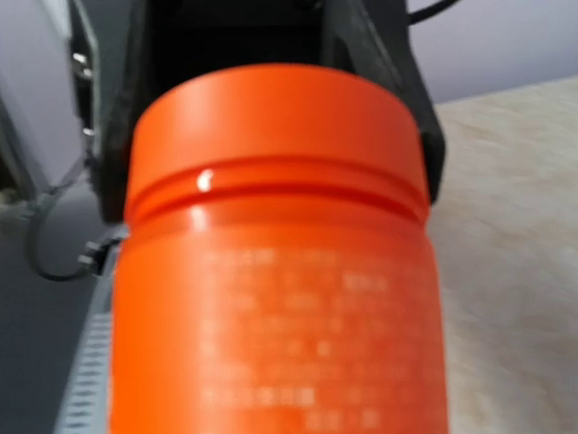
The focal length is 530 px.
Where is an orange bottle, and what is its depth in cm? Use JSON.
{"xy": [278, 370], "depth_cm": 5.8}
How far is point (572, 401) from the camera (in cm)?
31.1
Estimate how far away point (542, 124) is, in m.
0.57
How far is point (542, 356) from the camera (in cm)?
34.4
